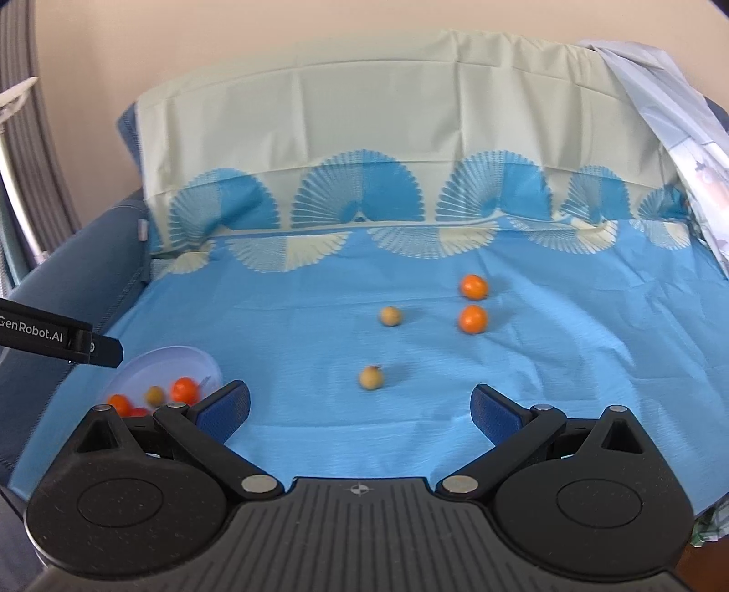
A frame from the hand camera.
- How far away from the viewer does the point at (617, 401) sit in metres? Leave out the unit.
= 0.287
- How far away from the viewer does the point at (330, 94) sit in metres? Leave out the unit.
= 0.555
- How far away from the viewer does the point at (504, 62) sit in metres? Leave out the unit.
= 0.514
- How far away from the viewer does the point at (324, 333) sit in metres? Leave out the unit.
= 0.448
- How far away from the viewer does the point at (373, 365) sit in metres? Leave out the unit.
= 0.396
